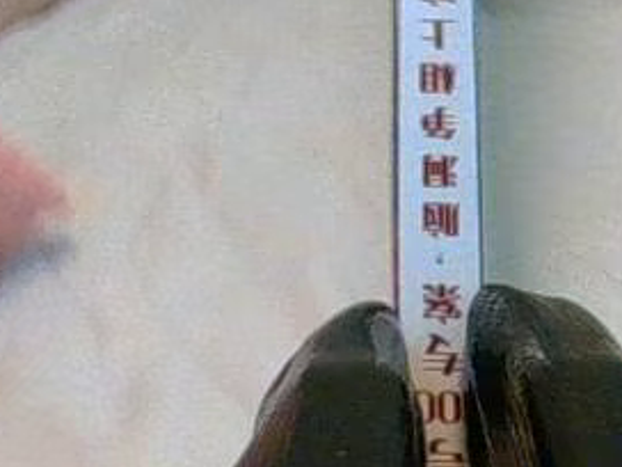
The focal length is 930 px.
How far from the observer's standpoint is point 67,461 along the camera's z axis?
1.114 feet

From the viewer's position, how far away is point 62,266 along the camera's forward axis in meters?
0.47

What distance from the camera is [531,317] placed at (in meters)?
0.09

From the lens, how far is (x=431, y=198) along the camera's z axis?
0.342ft

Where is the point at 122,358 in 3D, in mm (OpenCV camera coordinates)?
(-79, 53, 396)

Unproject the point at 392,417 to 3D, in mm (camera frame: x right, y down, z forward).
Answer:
(6, 15, 73)

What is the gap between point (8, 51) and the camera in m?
0.80

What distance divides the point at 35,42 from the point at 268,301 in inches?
18.77

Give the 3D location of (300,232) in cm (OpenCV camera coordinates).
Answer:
(-0.5, -0.1, 50.1)

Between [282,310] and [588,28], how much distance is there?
55.7cm

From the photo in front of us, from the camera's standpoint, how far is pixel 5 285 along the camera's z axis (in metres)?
0.45

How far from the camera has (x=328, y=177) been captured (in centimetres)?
56.3

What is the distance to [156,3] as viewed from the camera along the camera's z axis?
36.37 inches

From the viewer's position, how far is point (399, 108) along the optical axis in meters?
0.11

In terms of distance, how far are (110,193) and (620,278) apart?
288mm

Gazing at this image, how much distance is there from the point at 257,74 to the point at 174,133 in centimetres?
13.8
